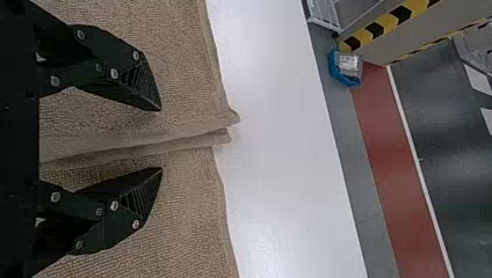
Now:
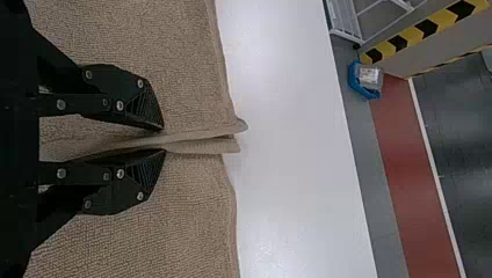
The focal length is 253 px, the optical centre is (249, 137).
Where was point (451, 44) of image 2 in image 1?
[425, 30]
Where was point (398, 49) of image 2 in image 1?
[375, 36]
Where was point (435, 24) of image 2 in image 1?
[409, 10]
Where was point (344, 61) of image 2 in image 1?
[323, 50]
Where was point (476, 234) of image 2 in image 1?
[454, 212]
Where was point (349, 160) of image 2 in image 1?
[326, 125]
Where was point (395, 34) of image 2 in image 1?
[371, 21]
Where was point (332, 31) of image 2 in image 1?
[311, 20]
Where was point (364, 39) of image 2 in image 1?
[342, 28]
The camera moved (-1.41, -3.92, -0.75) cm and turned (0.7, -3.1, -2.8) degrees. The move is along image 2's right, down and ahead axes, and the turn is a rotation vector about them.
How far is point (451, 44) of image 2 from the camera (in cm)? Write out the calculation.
Same point in image 1: (425, 30)
Lens distortion: small
With the camera's turn undone = (425, 30) rotated by (-0.7, 3.1, 2.8) degrees = (450, 39)
Parallax in y = 39 - 44 = -5 px, too small to triangulate
Depth ≈ 190.3 cm
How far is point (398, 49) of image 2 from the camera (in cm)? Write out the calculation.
Same point in image 1: (375, 36)
Lens distortion: small
With the camera's turn undone = (375, 36) rotated by (-0.7, 3.1, 2.8) degrees = (397, 43)
Parallax in y = 43 - 49 = -6 px, too small to triangulate
Depth ≈ 189.0 cm
